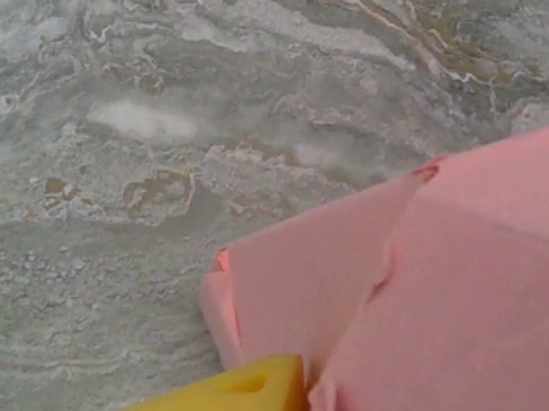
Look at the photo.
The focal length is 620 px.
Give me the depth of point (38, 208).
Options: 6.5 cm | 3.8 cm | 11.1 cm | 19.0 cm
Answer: 19.0 cm
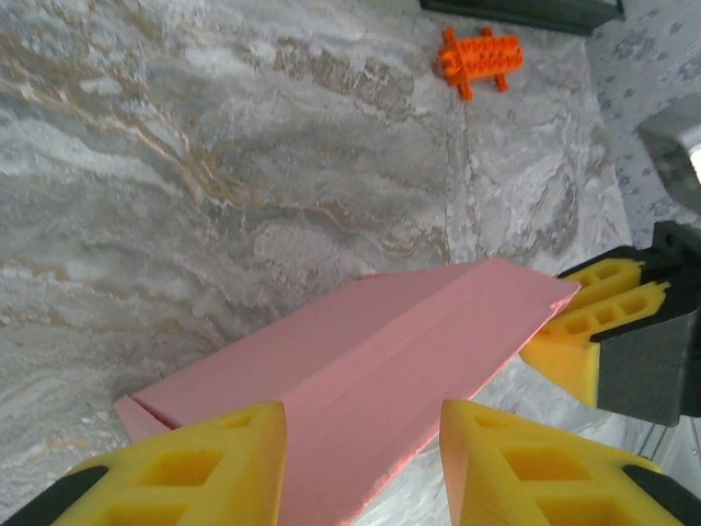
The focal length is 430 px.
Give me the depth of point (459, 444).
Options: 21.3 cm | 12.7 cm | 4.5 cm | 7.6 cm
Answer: 7.6 cm
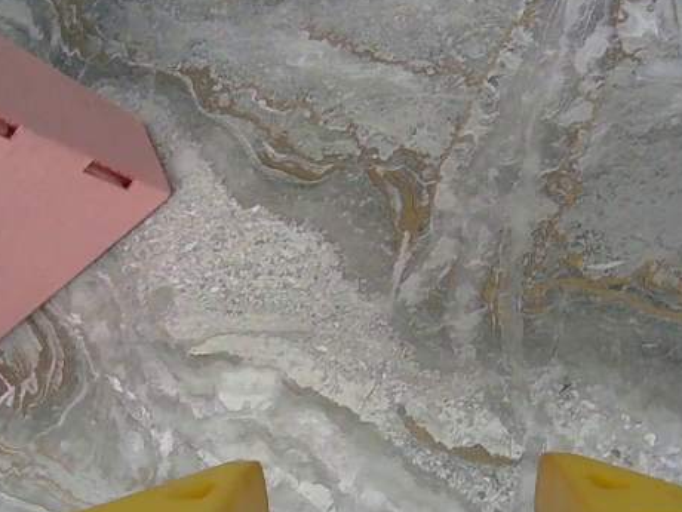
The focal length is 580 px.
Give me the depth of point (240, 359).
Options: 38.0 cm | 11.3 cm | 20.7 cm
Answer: 20.7 cm
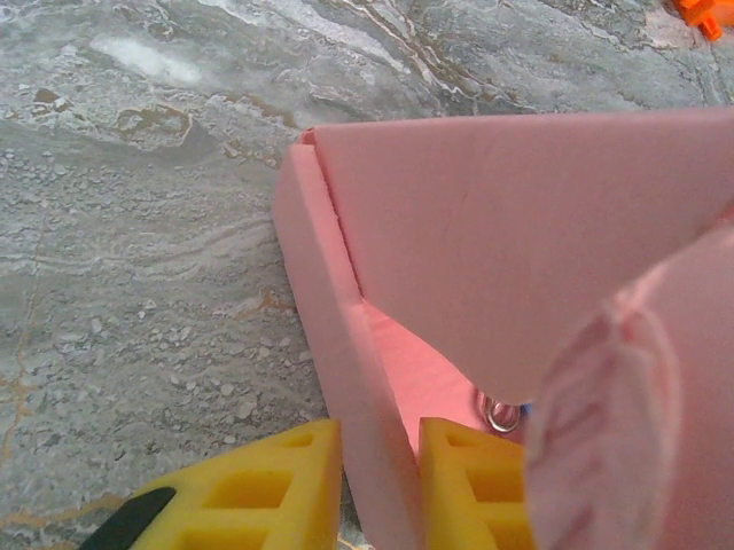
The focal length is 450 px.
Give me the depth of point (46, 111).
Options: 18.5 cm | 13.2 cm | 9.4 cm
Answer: 13.2 cm
